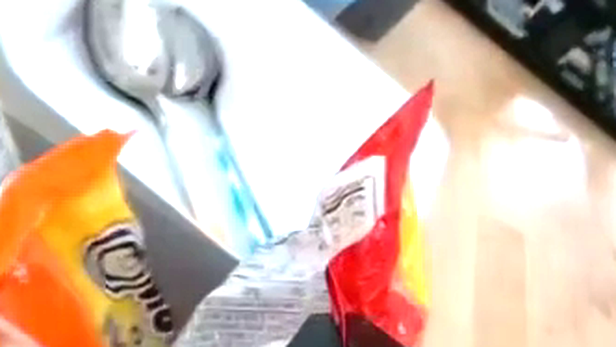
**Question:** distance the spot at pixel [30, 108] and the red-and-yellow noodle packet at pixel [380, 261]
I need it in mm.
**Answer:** 161 mm

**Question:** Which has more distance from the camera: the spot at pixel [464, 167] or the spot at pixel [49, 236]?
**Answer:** the spot at pixel [464, 167]

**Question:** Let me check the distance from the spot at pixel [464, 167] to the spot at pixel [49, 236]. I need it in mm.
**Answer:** 393 mm

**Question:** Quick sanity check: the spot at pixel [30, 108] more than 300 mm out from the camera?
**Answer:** no

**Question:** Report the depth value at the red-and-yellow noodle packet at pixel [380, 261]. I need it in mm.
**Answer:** 108 mm

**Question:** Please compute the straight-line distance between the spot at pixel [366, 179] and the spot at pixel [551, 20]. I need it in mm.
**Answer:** 627 mm

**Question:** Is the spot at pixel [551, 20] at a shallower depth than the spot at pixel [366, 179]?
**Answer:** no

